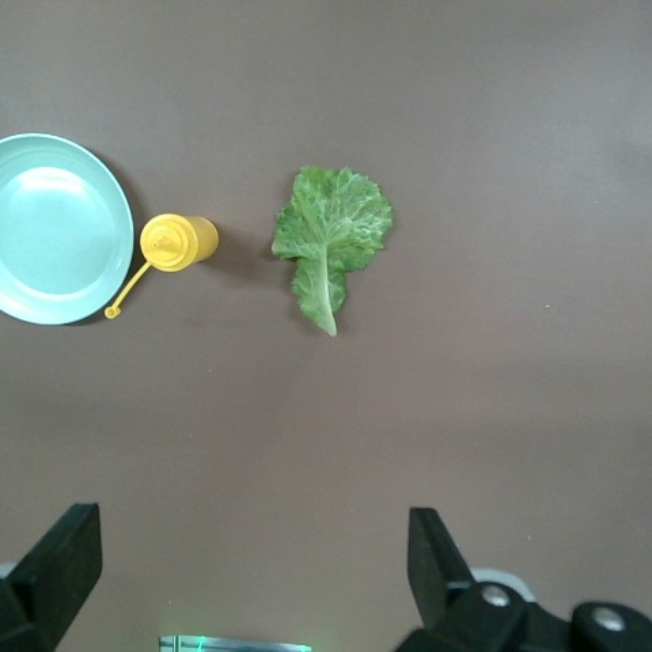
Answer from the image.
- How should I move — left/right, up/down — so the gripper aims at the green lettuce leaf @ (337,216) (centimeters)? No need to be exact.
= right 6, up 13
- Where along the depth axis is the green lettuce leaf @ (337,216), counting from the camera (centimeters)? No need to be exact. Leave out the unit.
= 55
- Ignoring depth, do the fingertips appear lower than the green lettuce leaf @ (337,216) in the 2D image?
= yes
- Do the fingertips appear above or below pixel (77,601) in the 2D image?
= above
